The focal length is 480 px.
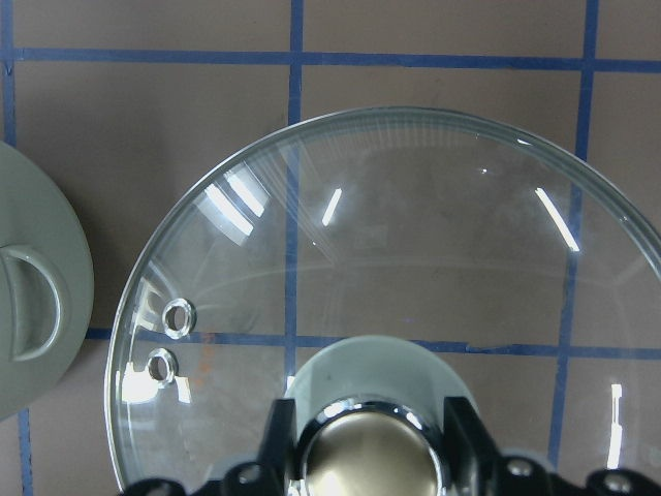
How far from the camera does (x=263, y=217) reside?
0.237 metres

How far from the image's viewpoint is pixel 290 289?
34.0 centimetres

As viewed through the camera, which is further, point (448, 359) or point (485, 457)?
point (448, 359)

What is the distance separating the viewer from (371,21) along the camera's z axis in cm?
38.2

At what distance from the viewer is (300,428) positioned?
0.148m

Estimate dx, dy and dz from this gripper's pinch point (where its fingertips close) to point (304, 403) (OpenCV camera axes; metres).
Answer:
(-0.021, -0.008, -0.004)

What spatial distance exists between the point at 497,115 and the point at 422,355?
28.8cm

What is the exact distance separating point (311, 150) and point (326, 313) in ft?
0.598

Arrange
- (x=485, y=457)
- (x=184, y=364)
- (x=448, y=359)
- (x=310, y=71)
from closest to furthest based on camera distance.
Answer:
(x=485, y=457) → (x=184, y=364) → (x=310, y=71) → (x=448, y=359)

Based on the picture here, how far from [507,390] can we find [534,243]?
0.151 metres

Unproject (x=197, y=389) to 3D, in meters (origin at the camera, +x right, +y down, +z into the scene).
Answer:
(-0.070, 0.073, 0.241)

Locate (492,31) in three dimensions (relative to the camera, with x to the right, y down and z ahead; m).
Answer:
(0.124, -0.170, 0.380)

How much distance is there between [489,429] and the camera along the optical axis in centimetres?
42.0

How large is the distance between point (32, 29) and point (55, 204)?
0.513ft

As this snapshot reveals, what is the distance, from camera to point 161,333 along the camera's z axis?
0.222 metres

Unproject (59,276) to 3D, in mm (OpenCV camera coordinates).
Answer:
(-171, 19, 293)

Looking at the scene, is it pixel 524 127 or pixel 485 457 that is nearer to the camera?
pixel 485 457

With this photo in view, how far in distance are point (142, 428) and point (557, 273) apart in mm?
317

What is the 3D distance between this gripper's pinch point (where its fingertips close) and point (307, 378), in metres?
0.026

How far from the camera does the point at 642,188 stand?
1.288 ft

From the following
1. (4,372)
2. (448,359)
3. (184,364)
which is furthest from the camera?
(448,359)

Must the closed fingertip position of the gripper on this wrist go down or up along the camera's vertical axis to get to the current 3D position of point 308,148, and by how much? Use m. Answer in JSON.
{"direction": "up", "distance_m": 0.103}

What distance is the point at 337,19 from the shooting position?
0.383 meters

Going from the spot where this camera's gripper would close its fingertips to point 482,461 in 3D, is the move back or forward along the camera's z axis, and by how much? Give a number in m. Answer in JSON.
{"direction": "back", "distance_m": 0.043}

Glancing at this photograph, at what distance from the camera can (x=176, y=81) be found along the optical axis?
393 millimetres

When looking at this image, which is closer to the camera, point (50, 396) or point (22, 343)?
point (22, 343)

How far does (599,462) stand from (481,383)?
0.129 metres
